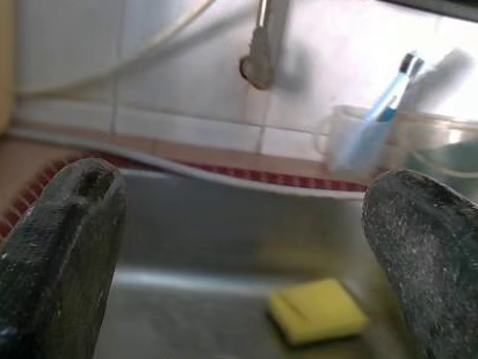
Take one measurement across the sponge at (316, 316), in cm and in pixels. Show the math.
Actual span ≈ 7.2 cm
Edges: (310, 281), (322, 343)
Span in pixels = sqrt((322 - 310)^2 + (343 - 281)^2) = 63 px
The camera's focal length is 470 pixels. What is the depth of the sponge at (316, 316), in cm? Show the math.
Depth = focal length * actual span / span in pixels = 470 * 7.2 / 63 = 53.7 cm
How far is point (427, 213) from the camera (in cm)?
8.1
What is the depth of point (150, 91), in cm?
57.7
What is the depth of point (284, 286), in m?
0.56
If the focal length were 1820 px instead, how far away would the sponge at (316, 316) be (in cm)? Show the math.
Depth = focal length * actual span / span in pixels = 1820 * 7.2 / 63 = 208.0 cm
